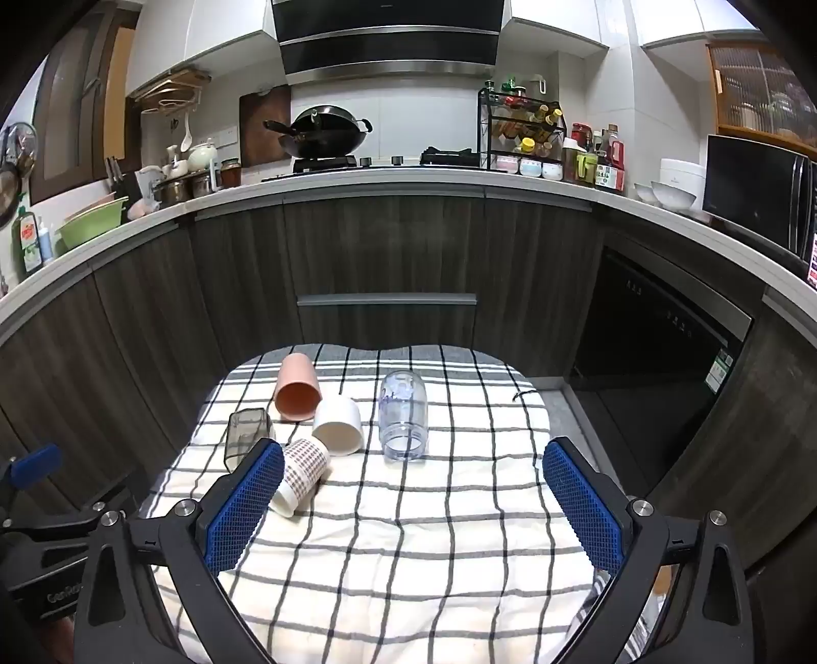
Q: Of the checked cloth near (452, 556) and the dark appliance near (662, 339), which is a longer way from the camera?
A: the dark appliance
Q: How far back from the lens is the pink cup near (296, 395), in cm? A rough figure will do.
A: roughly 47 centimetres
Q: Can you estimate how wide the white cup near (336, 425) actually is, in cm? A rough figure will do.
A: roughly 6 centimetres
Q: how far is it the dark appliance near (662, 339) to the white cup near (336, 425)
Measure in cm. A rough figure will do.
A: roughly 73 centimetres
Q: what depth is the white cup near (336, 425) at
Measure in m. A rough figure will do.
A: roughly 0.38 metres
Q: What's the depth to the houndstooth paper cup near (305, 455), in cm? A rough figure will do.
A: roughly 34 centimetres
